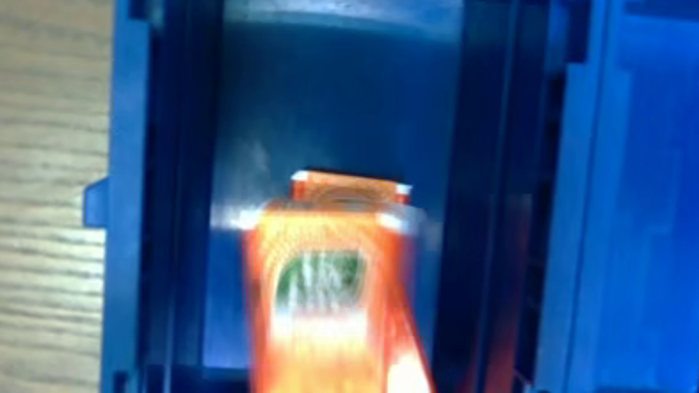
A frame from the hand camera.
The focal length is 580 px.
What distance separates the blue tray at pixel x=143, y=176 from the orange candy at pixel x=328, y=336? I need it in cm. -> The blue tray at pixel x=143, y=176 and the orange candy at pixel x=328, y=336 are 6.5 centimeters apart.
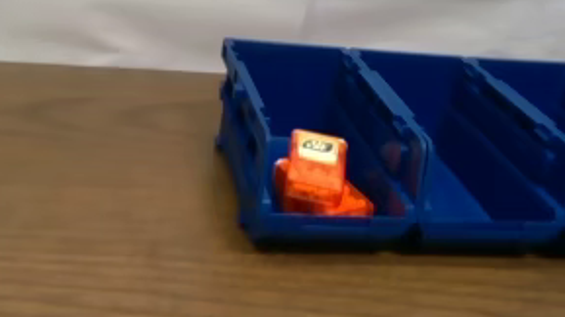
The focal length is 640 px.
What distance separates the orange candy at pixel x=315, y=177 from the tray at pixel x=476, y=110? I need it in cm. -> The orange candy at pixel x=315, y=177 and the tray at pixel x=476, y=110 are 16.7 centimeters apart.
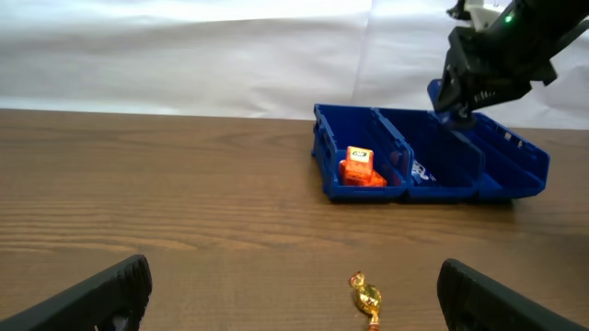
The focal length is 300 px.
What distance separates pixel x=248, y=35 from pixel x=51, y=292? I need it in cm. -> Pixel x=248, y=35 and pixel x=51, y=292 are 45.5 centimeters apart.
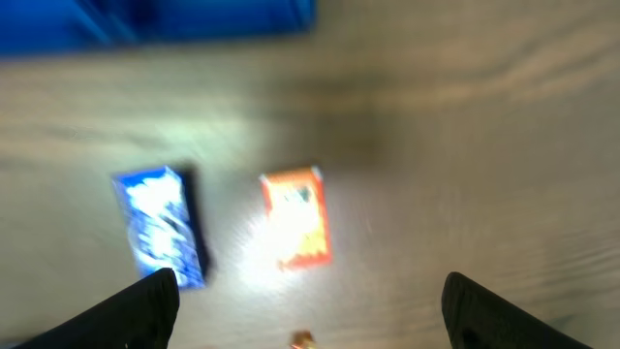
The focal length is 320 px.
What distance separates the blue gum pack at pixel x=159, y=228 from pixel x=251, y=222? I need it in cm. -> The blue gum pack at pixel x=159, y=228 and pixel x=251, y=222 are 5.7 centimeters apart.
